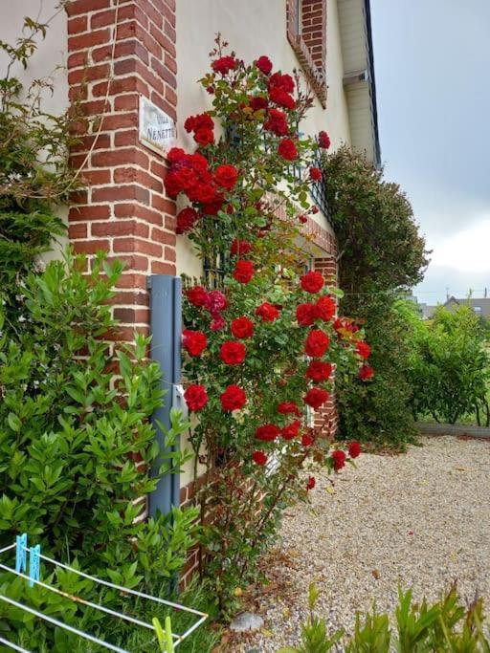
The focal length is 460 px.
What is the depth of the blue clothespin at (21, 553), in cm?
151.8
